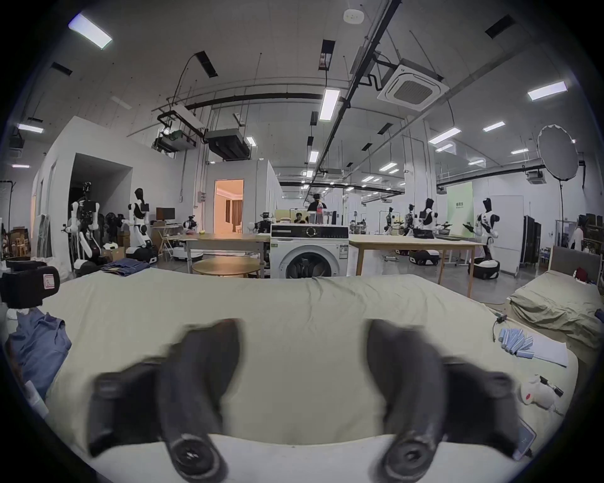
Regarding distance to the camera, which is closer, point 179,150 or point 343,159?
point 179,150

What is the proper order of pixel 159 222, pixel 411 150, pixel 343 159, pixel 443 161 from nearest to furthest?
pixel 159 222
pixel 411 150
pixel 443 161
pixel 343 159

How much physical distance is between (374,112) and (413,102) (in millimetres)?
3709

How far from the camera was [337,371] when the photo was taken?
29.4 cm

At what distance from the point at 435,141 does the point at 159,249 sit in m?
8.115

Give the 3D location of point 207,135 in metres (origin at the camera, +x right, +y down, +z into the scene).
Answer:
(-2.852, -3.194, 4.295)

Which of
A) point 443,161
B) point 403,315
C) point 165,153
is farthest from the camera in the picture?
point 443,161

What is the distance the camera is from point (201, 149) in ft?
17.057

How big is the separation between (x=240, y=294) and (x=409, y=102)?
4.082m

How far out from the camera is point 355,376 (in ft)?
0.901

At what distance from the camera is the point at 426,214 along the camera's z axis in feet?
11.488

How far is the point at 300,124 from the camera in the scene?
262.24 inches

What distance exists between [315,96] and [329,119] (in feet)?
2.645

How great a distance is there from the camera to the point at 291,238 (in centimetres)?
129.2

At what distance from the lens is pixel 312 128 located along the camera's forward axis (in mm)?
6985

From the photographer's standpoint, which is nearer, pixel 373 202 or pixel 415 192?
pixel 415 192

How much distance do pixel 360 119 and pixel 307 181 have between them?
377.7 centimetres

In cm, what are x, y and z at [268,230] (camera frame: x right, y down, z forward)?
(-50.4, -17.3, 270.1)

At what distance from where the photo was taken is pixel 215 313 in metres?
0.509

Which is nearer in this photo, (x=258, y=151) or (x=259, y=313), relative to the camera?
(x=259, y=313)

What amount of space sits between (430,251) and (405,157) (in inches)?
171.15

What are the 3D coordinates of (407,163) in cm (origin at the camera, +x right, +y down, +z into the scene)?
(408.8, -299.6, 571.0)

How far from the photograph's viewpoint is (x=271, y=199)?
7.106m
